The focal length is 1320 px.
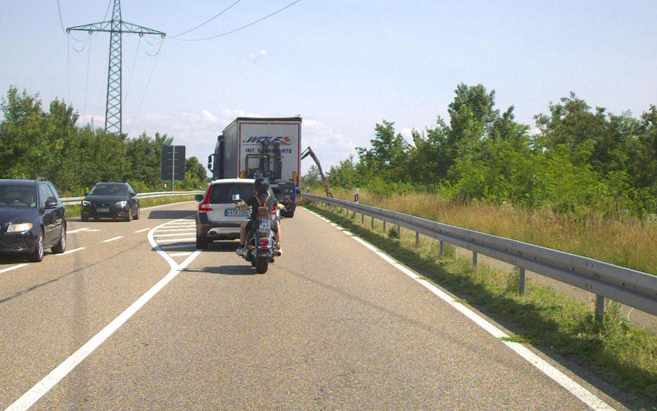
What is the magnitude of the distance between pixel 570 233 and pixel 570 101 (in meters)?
37.1

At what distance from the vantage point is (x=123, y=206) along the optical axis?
157ft

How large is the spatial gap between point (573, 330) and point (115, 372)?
475 centimetres

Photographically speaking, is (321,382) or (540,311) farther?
(540,311)

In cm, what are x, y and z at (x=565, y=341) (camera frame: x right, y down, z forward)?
(214, 122, 1197)

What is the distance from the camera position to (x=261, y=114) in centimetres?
5234

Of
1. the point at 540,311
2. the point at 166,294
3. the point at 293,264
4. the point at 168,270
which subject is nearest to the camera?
the point at 540,311

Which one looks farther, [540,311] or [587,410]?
[540,311]

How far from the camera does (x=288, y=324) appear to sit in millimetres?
13637

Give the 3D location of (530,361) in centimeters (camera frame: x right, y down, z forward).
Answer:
(168, 128, 1101)

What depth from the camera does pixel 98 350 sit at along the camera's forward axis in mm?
11401

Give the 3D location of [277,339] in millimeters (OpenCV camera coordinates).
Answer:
(-476, 1249, 12351)

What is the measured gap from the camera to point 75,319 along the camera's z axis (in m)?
13.9

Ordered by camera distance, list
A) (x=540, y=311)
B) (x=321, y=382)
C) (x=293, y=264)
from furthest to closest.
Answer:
(x=293, y=264)
(x=540, y=311)
(x=321, y=382)

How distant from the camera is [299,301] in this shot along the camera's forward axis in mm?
16184

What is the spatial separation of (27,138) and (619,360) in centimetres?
5959

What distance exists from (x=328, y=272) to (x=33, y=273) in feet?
15.3

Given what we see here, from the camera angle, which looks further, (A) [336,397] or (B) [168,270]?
(B) [168,270]

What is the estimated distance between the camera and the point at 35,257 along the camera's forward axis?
970 inches

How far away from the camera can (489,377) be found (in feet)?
33.1

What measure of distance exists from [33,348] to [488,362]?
396 centimetres

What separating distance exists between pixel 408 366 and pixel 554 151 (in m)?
41.9

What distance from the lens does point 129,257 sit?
2477cm
